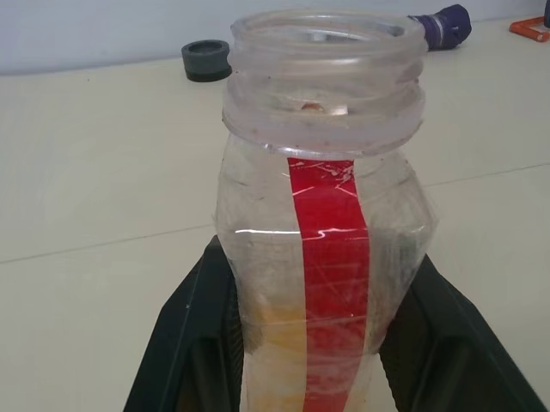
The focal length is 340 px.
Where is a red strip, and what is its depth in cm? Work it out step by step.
Location: (331, 221)
Endpoints: (305, 285), (368, 281)
Size in the image = √((368 − 305)² + (285 − 281)²) = 63 px
Physical size ≈ 1.1 cm
Distance from the camera = focal length × physical size ÷ size in the image = 340 × 1.1 ÷ 63 = 5.9 cm
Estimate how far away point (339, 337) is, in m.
0.06
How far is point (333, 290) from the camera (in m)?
0.06
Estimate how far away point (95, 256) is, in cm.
21.6
